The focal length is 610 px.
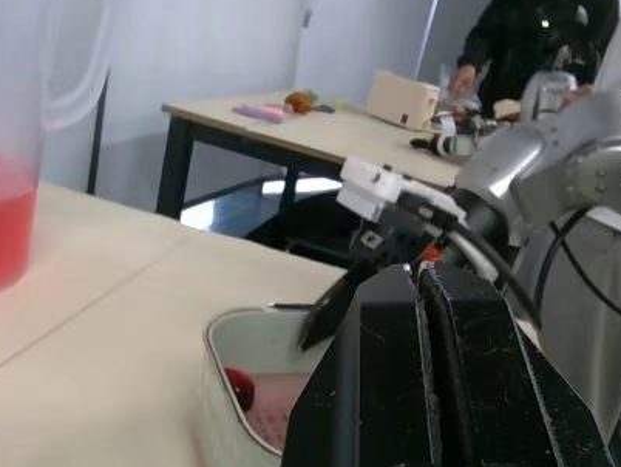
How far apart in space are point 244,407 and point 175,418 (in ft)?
0.18

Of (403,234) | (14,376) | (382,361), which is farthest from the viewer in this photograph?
(14,376)

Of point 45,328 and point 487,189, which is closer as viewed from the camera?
point 487,189

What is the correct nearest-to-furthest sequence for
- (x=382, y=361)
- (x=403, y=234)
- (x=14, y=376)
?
1. (x=382, y=361)
2. (x=403, y=234)
3. (x=14, y=376)

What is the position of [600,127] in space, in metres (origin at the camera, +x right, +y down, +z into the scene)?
(0.165, -0.060, 0.334)

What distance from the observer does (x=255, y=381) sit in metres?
0.39

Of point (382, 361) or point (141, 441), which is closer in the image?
point (382, 361)

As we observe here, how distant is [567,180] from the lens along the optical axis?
0.34 metres

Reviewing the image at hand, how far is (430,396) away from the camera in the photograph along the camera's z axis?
63 millimetres

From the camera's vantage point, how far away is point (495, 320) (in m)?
0.07

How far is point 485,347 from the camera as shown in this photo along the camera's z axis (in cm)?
6.6

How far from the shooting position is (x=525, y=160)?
34.9 centimetres

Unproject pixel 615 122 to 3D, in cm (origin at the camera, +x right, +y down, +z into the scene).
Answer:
(17.2, -6.2, 32.9)

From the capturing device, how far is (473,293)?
7.4cm

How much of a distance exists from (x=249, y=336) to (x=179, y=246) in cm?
33.3

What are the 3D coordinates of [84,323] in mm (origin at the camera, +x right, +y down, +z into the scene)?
(-181, 73, 501)

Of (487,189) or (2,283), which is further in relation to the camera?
(2,283)

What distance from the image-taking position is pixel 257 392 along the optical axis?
1.252 feet

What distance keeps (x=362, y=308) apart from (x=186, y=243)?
646 millimetres

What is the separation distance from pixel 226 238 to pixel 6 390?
1.144 feet

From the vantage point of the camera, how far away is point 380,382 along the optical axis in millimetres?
64

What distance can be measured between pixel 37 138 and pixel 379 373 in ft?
1.76
